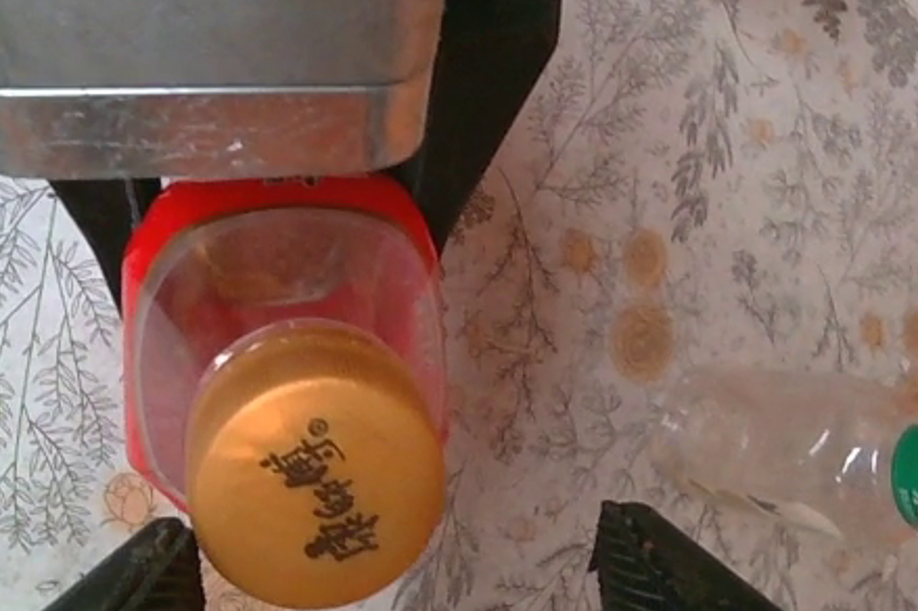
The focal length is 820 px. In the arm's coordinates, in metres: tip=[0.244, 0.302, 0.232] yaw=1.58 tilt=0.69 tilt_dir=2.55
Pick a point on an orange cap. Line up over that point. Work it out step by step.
Orange cap: pixel (318, 492)
Where the gripper would land: (398, 542)
Offset right in the image ≈ -0.011 m
Offset up in the image ≈ 0.007 m
Image right, in the arm's axes = (cos(yaw), sin(yaw)) = (cos(1.58), sin(1.58)) = (-0.009, 1.000)
Image up, in the arm's axes = (-sin(yaw), cos(yaw)) = (-1.000, -0.009)
Move = offset right · image right + offset up · image up = -0.011 · (-0.009, 1.000) + 0.007 · (-1.000, -0.009) = (-0.007, -0.011) m
Target = tip + move = (0.244, 0.302) + (-0.007, -0.011) = (0.237, 0.291) m
Distance to move = √((-0.007)² + (-0.011)²) = 0.013 m
Lined up to begin with (within 0.02 m)? 0.013 < 0.02, so yes
